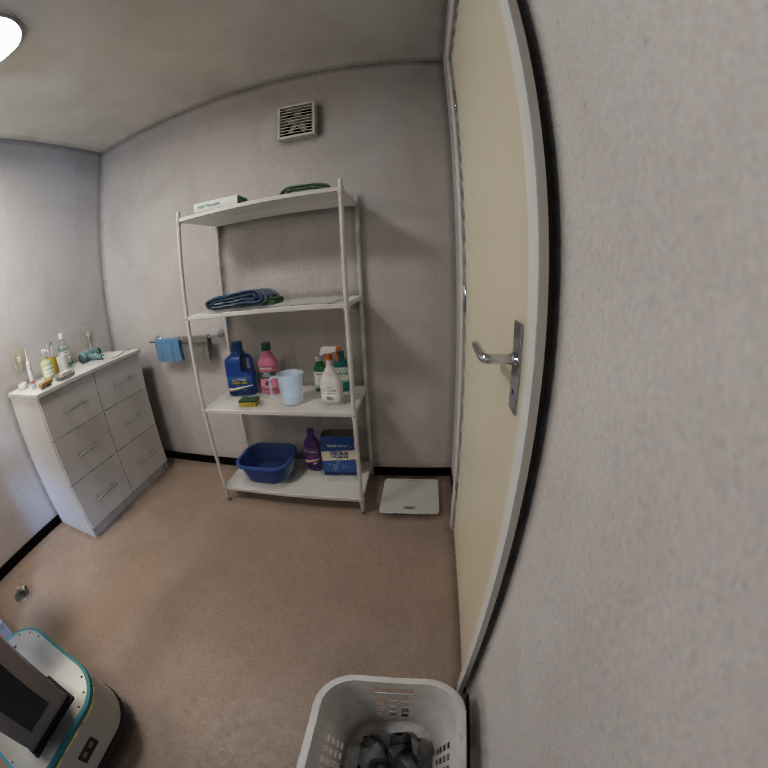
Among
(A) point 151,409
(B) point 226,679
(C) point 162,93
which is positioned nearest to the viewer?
(B) point 226,679

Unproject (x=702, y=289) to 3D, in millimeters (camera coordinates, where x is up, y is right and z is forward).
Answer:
(54, 183, 132)

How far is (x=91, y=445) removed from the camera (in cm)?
134.2

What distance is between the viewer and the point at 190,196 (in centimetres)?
153.6

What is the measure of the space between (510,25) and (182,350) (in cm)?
208.0

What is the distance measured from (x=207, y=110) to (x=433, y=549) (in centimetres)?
261.1

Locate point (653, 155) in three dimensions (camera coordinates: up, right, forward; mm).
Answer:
(156, 184, 146)

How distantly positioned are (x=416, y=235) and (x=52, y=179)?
2280 millimetres

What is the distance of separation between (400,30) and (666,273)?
5.424 feet

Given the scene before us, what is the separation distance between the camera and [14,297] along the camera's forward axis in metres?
1.053

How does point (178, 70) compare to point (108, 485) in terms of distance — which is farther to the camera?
point (108, 485)

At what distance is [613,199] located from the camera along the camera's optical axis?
21.4cm

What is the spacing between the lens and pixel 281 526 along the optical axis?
1.558 meters

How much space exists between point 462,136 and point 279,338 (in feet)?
4.322

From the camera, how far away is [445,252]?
1536mm

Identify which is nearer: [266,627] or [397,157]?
[266,627]

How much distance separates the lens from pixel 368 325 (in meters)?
1.696

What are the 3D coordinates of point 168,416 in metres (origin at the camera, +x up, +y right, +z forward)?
(-0.223, -1.481, 2.040)

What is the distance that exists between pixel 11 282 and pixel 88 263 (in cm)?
63.3

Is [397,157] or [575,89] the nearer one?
[575,89]

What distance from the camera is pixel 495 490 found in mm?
664

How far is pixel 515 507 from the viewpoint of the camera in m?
0.469

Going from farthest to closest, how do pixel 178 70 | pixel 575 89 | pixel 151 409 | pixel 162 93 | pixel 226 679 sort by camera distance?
pixel 151 409
pixel 162 93
pixel 178 70
pixel 226 679
pixel 575 89
